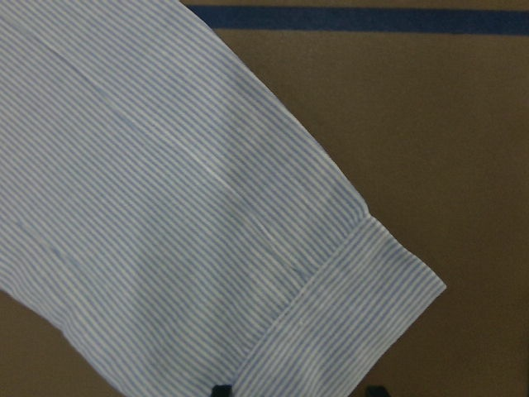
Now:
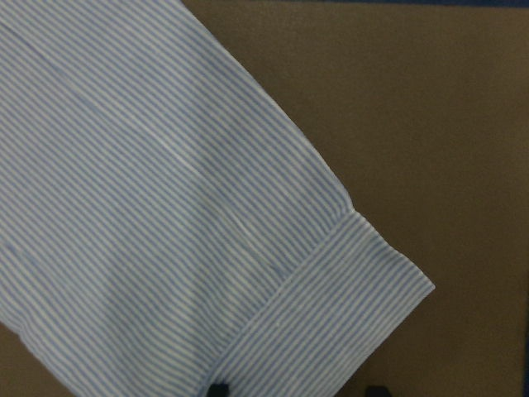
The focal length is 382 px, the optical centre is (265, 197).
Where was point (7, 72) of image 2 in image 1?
[55, 92]
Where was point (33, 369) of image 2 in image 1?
[69, 359]
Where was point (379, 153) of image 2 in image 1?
[389, 170]
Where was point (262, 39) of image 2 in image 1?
[282, 65]
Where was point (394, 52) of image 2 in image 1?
[404, 77]
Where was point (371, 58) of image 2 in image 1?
[382, 82]
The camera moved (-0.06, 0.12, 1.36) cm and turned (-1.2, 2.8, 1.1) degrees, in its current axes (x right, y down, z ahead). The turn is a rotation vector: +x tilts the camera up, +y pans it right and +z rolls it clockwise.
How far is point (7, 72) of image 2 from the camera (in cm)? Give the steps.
Match in image 1: (55, 92)
Lens distortion: small
With the camera's turn undone = (55, 92) rotated by (1.2, -2.8, -1.1) degrees = (26, 85)
Shift in x = 26 - 7 = 19 px
Pixels from centre = 26 - 265 = -239 px
Depth = (focal length · move right - pixels from centre · move ahead) / shift = (382 · (-0.06) - (-239) · 1.36) / 19 = (-22.92 - (-325.04)) / 19 = 302.12 / 19 = 15.9 cm
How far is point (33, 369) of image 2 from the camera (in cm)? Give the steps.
Match in image 1: (69, 359)
Lens distortion: small
With the camera's turn undone = (69, 359) rotated by (1.2, -2.8, -1.1) degrees = (50, 358)
Shift in x = 50 - 33 = 17 px
Pixels from centre = 50 - 265 = -215 px
Depth = (focal length · move right - pixels from centre · move ahead) / shift = (382 · (-0.06) - (-215) · 1.36) / 17 = (-22.92 - (-292.4)) / 17 = 269.48 / 17 = 15.9 cm
